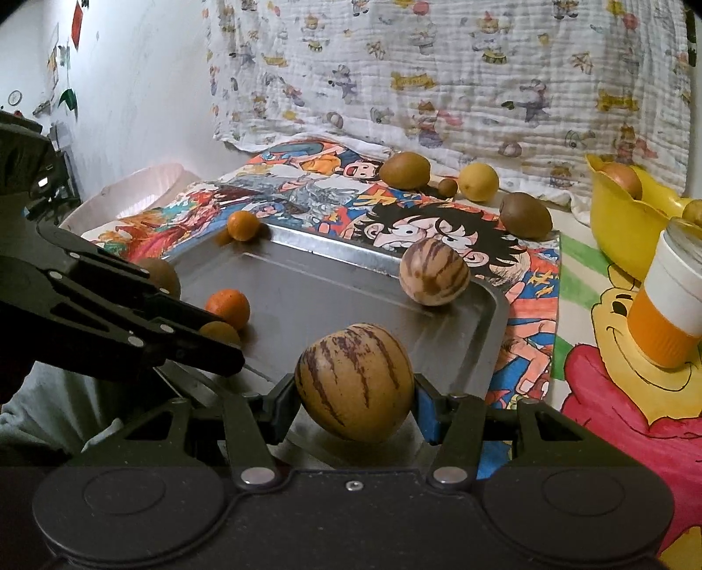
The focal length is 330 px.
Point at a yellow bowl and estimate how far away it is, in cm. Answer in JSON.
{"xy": [627, 226], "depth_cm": 24.1}
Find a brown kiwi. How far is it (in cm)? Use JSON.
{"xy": [525, 216], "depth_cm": 32.4}
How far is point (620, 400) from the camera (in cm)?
17.1
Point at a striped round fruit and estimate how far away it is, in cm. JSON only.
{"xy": [354, 379], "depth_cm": 11.6}
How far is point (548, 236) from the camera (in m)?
0.34
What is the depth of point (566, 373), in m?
0.19
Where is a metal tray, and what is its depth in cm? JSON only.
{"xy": [308, 286], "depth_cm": 27.7}
